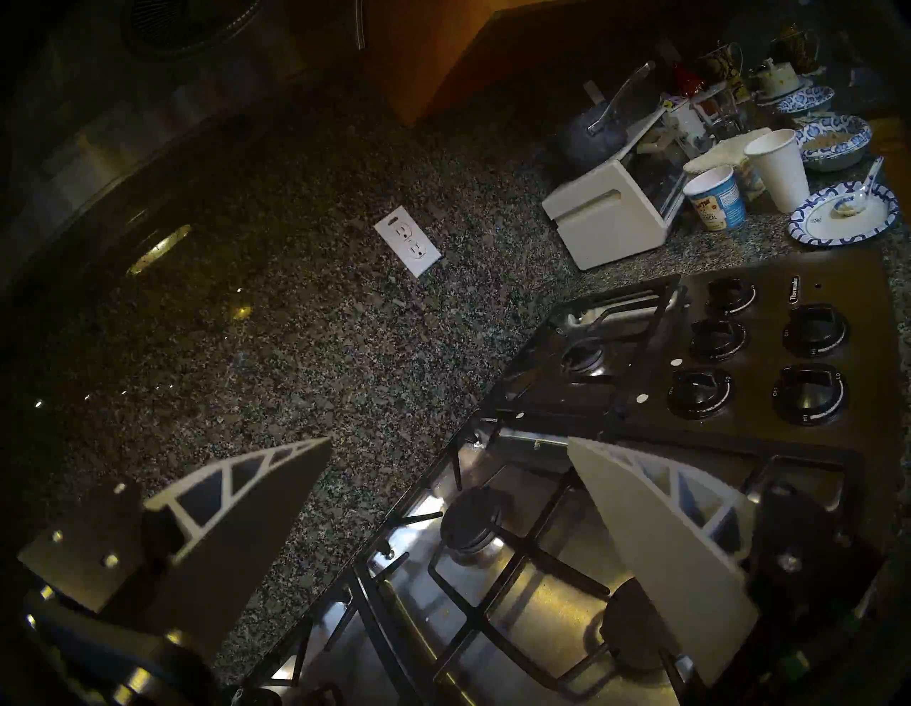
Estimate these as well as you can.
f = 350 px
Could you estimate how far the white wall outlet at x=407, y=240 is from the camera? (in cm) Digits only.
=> 59.3
